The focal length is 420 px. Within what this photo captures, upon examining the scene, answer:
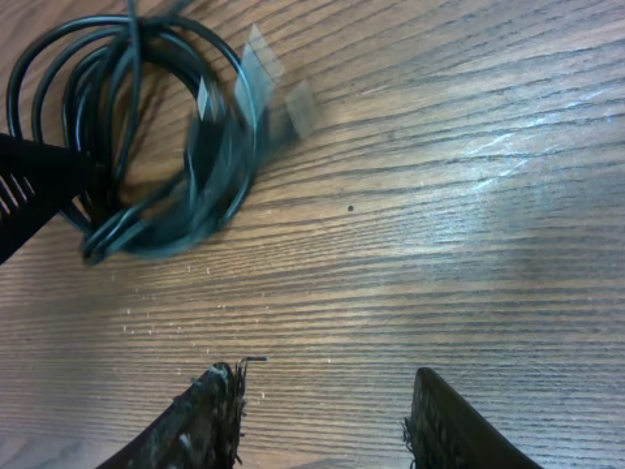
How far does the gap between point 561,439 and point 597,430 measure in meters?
0.01

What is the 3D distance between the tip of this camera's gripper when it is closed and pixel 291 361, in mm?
116

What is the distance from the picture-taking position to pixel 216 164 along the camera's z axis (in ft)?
0.71

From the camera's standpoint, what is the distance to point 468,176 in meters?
0.17

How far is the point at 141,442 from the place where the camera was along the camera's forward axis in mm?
63

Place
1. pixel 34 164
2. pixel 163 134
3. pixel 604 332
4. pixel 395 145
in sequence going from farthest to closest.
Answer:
pixel 163 134 → pixel 34 164 → pixel 395 145 → pixel 604 332

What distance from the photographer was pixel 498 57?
16.2 centimetres

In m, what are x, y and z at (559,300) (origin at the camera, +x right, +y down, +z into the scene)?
(0.094, 0.025, 0.155)

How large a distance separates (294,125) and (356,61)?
1.58 inches

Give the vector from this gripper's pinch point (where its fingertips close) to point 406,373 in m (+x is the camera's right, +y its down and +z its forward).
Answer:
(0.037, 0.026, 0.087)

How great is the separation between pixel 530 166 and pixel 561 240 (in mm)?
30

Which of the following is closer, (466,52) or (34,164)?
(466,52)

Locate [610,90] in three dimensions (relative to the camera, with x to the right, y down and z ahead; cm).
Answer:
(10.7, -5.2, 14.6)

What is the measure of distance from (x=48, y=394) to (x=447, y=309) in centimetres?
26.8

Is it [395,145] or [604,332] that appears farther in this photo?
[395,145]

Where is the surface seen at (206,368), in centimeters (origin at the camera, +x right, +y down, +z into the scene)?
(-5.7, 7.1, 22.9)

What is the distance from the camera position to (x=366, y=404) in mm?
190

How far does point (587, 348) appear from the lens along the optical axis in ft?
0.50

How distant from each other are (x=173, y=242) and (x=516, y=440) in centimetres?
18.6

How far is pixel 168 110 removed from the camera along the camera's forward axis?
23.4 cm

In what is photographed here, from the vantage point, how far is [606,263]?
0.486ft

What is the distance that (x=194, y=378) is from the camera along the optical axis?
233mm

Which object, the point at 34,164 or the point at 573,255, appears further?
the point at 34,164

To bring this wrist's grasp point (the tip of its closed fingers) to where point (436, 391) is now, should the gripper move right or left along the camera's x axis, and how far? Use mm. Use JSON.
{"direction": "right", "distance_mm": 19}

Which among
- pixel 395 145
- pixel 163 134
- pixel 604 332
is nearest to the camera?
pixel 604 332

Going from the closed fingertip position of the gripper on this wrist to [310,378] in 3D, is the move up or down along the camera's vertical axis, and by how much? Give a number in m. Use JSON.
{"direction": "down", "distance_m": 0.034}

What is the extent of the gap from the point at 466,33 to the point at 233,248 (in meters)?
0.14
